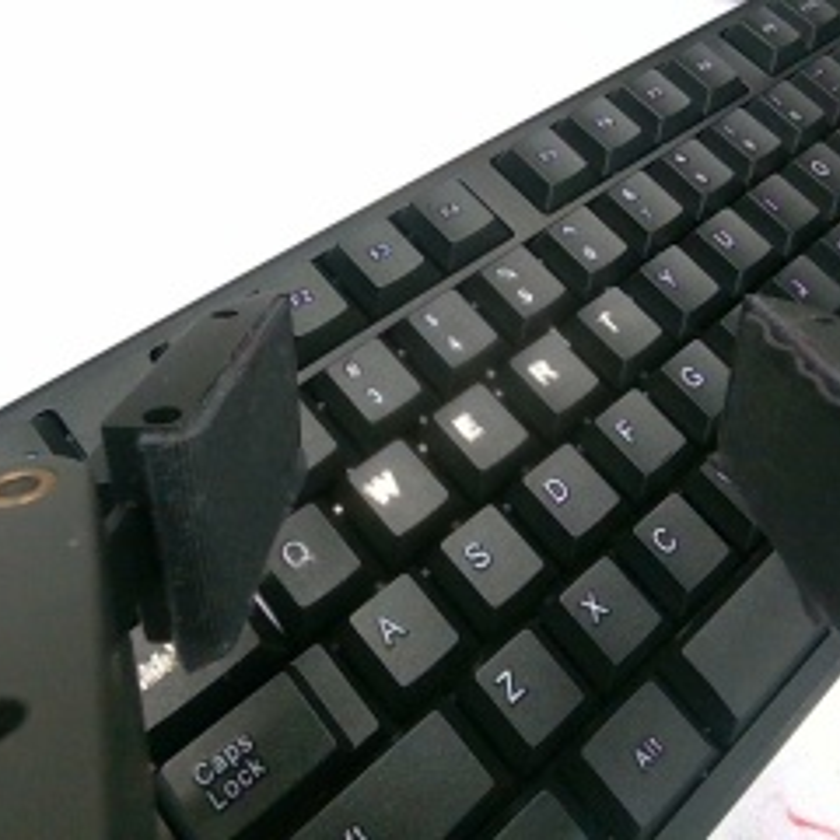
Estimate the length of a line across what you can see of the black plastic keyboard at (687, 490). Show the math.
Actual size ≈ 13.1 cm
Edges: (495, 141), (807, 708)
Apparent size = √((807 - 495)² + (708 - 141)²) = 647 px
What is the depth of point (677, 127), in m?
0.183
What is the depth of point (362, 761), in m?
0.114
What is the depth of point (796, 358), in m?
0.089
